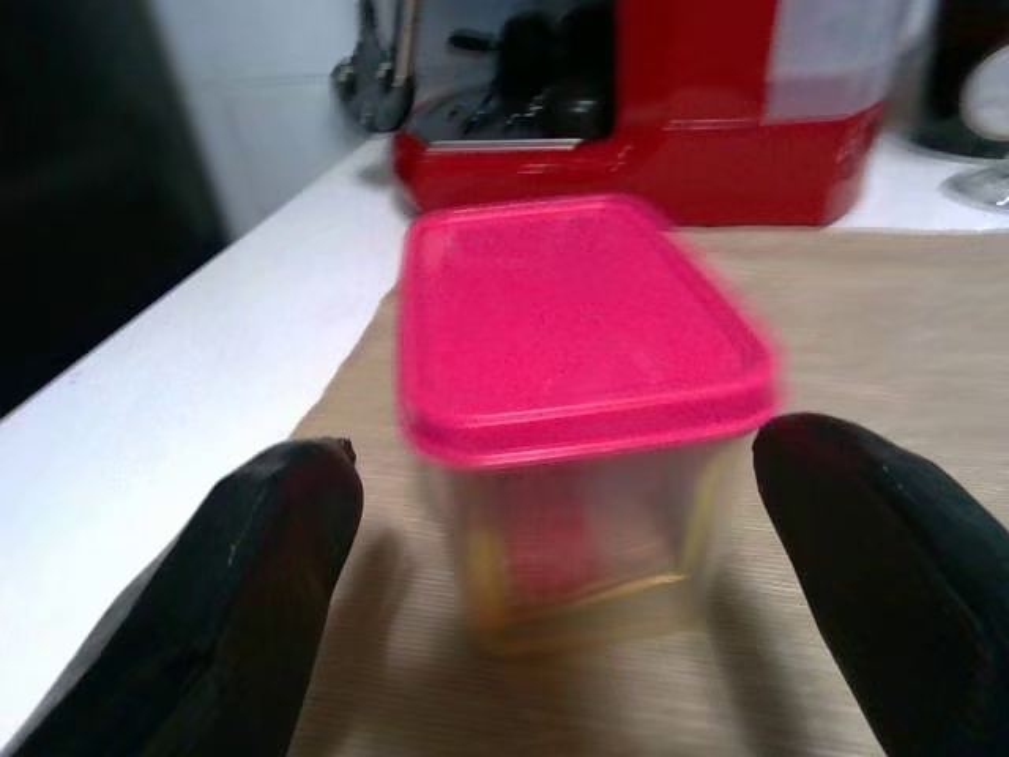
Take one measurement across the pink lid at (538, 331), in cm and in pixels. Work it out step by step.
True span ~ 6.7 cm
Edge pixels: (398, 345), (737, 312)
Span in pixels = sqrt((737 - 398)**2 + (345 - 312)**2) = 341 px
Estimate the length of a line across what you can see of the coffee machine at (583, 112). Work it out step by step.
True span ~ 27.8 cm
Edge pixels: (352, 112), (882, 112)
Span in pixels = 882 - 352 = 530 px
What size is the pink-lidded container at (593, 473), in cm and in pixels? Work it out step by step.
True span ~ 11.2 cm
Edge pixels: (568, 200), (609, 638)
Span in pixels = sqrt((609 - 568)**2 + (638 - 200)**2) = 440 px
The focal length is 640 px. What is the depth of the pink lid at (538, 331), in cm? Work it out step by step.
Depth = focal length * true span / span in pixels = 640 * 6.7 / 341 = 12.6 cm
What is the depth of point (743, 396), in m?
0.105
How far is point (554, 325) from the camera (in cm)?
12.7
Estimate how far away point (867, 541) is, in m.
0.074
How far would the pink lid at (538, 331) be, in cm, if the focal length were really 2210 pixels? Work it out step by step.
Depth = focal length * true span / span in pixels = 2210 * 6.7 / 341 = 43.4 cm
